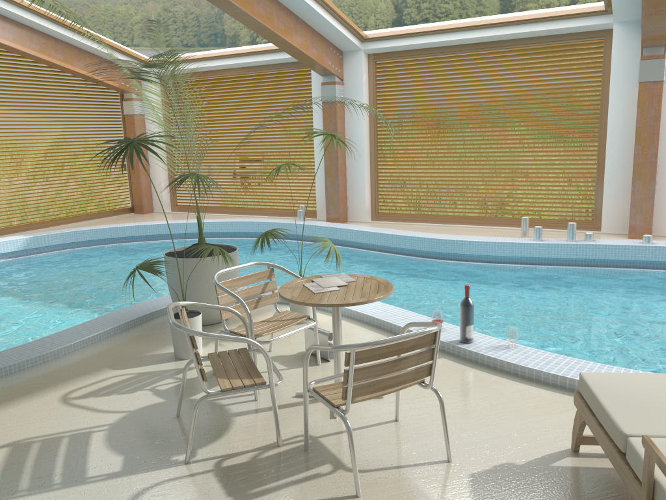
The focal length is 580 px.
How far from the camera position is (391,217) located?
35.0 feet

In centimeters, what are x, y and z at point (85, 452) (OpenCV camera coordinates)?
(-134, 109, 312)

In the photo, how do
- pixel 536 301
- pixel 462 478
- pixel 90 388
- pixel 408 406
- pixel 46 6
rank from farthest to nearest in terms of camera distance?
pixel 46 6
pixel 536 301
pixel 90 388
pixel 408 406
pixel 462 478

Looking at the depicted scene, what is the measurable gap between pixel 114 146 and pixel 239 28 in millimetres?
14831

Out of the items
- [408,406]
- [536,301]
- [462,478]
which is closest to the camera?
[462,478]

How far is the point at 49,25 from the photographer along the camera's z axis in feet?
33.8

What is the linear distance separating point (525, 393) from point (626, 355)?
1.73 m

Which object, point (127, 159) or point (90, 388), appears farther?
point (127, 159)

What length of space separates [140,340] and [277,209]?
7.50m

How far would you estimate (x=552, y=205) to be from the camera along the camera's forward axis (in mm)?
17449

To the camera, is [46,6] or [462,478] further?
[46,6]

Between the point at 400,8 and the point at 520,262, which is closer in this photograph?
the point at 520,262

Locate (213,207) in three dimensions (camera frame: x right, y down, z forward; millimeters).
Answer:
(-2654, -942, 12755)

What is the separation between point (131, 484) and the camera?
2.82 meters

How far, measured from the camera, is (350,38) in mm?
9680

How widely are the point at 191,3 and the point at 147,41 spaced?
175cm

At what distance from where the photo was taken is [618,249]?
25.1 feet

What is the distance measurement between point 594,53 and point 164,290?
7.25 m

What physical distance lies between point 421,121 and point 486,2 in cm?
837

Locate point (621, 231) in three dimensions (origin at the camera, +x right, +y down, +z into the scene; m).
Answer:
(4.35, -0.28, 8.69)

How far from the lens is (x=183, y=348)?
435 cm

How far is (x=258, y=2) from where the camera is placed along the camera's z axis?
8.02 metres

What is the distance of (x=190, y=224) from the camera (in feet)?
36.0
